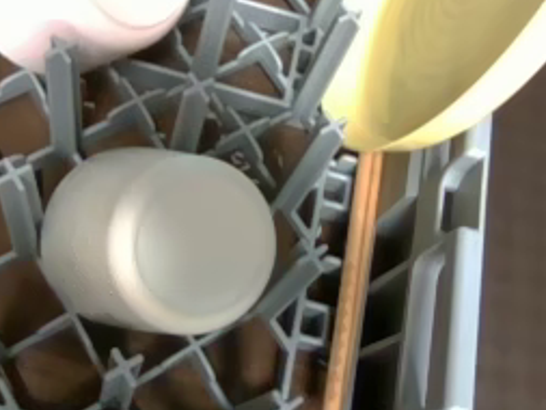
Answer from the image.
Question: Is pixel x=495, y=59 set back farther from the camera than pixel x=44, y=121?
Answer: no

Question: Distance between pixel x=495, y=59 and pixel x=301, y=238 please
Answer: 12.7 centimetres

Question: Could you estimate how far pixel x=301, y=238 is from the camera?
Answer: 33.0 centimetres

